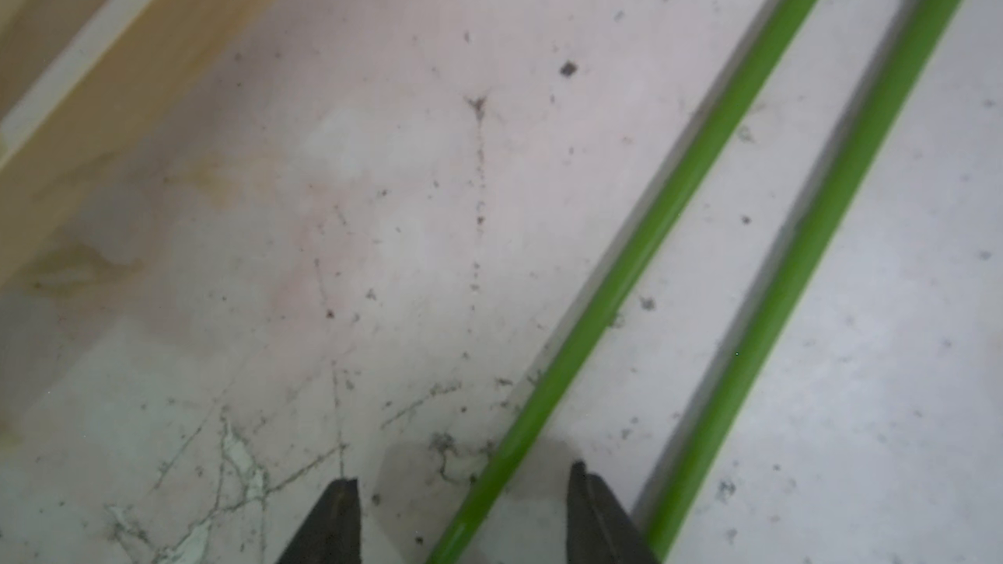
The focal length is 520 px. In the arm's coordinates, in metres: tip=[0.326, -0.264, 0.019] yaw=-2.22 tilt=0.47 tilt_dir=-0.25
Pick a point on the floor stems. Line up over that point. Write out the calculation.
Floor stems: pixel (637, 245)
Where the gripper would land: (468, 495)
Offset right in the picture ≈ 0.031 m
Offset up in the picture ≈ 0.046 m
Picture right, in the arm's axes = (cos(yaw), sin(yaw)) = (cos(-2.22), sin(-2.22)) = (-0.605, -0.797)
Picture up, in the arm's axes = (-sin(yaw), cos(yaw)) = (0.797, -0.605)
Move = offset right * picture right + offset up * picture up = 0.031 * (-0.605, -0.797) + 0.046 * (0.797, -0.605) = (0.018, -0.053) m
New position = tip + move = (0.326, -0.264) + (0.018, -0.053) = (0.344, -0.317) m
Distance to move = sqrt(0.018^2 + (-0.053)^2) = 0.056 m
Lined up to begin with (within 0.02 m)? 0.056 >= 0.02, so no
